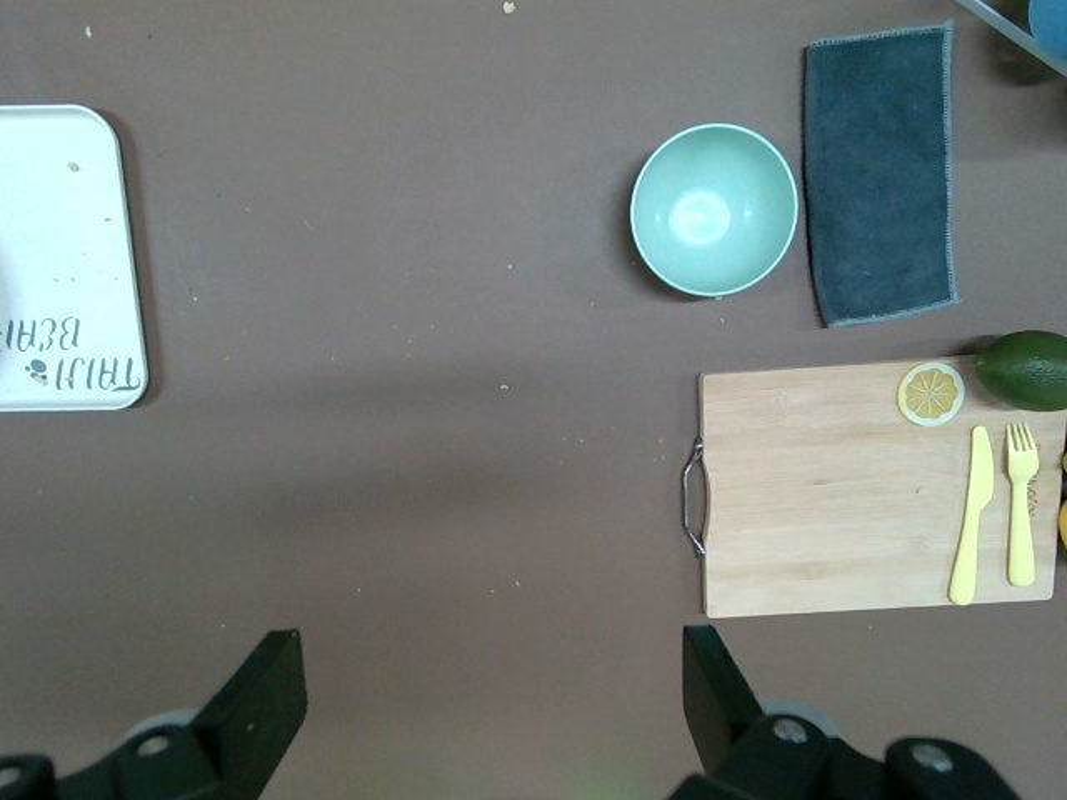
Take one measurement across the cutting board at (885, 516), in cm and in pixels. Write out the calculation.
Actual span ≈ 23.7 cm
Edge pixels: (877, 363), (891, 606)
Span in the image = √((891 - 877)² + (606 - 363)²) = 243 px
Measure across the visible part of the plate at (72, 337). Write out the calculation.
Actual span ≈ 27.0 cm
Edge pixels: (74, 105), (74, 409)
Span in the image = 409 - 105 = 304 px
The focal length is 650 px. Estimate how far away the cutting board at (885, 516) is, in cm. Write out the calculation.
Depth = focal length × actual span / span in the image = 650 × 23.7 / 243 = 63.4 cm
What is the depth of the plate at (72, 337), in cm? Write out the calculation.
Depth = focal length × actual span / span in the image = 650 × 27.0 / 304 = 57.7 cm
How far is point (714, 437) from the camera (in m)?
0.591
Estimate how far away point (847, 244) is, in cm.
56.4
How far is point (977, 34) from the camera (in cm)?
53.7
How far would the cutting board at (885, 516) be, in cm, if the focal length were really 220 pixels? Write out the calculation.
Depth = focal length × actual span / span in the image = 220 × 23.7 / 243 = 21.5 cm
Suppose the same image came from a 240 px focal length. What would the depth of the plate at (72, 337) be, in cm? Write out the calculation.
Depth = focal length × actual span / span in the image = 240 × 27.0 / 304 = 21.3 cm
